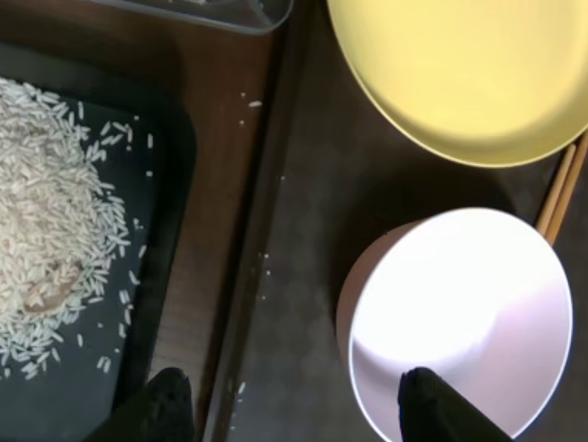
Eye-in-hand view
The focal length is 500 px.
What lateral offset do the fingertips have to make up to be aligned with the black tray at 22,419?
120 mm left
How much distance separates the camera from the black tray at 22,419?
221 mm
How long is a straight line from the fingertips to the white bowl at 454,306?
203 mm
